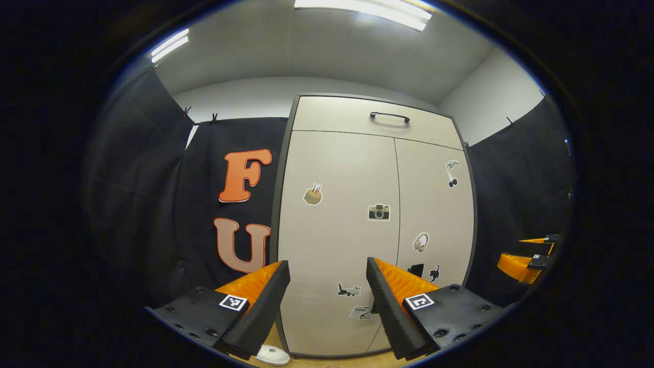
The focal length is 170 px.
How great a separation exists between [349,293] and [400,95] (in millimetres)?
2349

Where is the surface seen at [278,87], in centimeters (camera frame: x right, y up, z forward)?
(-50.9, 119.3, 140.2)

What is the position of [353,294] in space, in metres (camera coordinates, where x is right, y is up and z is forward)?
(0.058, -0.267, 0.274)

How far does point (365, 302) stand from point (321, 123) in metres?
0.495

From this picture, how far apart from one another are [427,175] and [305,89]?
1649mm

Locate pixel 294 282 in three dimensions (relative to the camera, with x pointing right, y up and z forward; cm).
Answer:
(-6.6, -23.1, 28.2)

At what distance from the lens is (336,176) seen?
1.130 ft

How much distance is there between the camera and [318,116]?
392 millimetres

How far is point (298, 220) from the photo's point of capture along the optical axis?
318 millimetres

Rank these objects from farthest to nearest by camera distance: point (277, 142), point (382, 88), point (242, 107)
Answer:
point (382, 88) → point (242, 107) → point (277, 142)

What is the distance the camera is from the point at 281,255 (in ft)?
0.978

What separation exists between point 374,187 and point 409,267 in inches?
8.77

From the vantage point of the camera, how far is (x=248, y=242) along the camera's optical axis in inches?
26.59

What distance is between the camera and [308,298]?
272 millimetres

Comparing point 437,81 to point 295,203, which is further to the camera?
point 437,81

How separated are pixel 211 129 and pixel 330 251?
3.464ft

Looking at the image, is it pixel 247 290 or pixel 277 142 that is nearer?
pixel 247 290

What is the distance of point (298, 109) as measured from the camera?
0.401m

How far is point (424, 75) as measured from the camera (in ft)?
4.434

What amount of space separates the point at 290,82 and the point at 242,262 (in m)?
1.919

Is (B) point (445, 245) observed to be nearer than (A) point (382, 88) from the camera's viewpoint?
Yes

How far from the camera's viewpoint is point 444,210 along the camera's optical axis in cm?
31.9

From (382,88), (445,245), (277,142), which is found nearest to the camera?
(445,245)
